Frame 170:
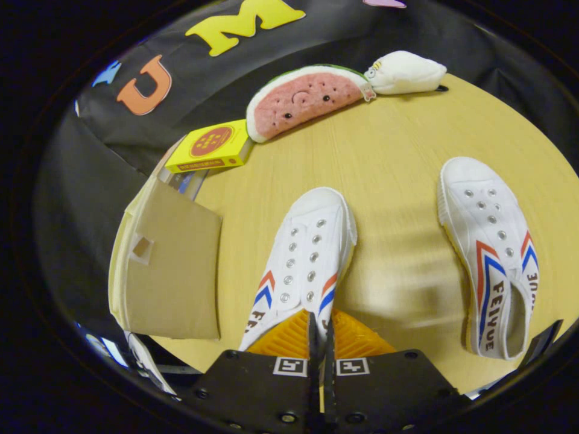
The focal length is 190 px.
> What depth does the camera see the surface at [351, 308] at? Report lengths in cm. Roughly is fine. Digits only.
17
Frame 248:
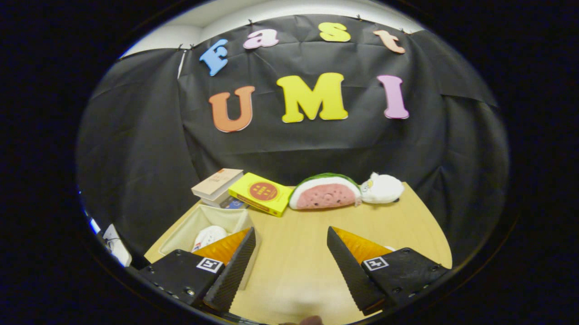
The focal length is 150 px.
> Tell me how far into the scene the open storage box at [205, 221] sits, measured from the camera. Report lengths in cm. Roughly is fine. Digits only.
42
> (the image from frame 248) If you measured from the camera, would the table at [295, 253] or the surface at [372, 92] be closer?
table at [295, 253]
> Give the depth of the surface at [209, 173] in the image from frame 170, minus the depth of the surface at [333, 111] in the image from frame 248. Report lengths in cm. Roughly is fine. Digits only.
-19
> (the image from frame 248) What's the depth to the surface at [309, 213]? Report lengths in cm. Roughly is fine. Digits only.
55
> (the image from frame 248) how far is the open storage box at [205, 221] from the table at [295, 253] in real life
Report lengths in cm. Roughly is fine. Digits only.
33
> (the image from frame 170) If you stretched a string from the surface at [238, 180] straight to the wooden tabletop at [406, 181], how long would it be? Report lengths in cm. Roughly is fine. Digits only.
34
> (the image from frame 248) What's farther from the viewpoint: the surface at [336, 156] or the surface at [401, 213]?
surface at [336, 156]
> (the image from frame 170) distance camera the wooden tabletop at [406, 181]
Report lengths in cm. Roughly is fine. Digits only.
21
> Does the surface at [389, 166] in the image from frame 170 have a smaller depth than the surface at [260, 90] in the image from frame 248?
yes
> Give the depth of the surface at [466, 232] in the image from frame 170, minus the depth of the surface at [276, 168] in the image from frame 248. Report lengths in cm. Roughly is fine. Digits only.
-78
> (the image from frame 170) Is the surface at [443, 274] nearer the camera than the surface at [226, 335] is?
yes
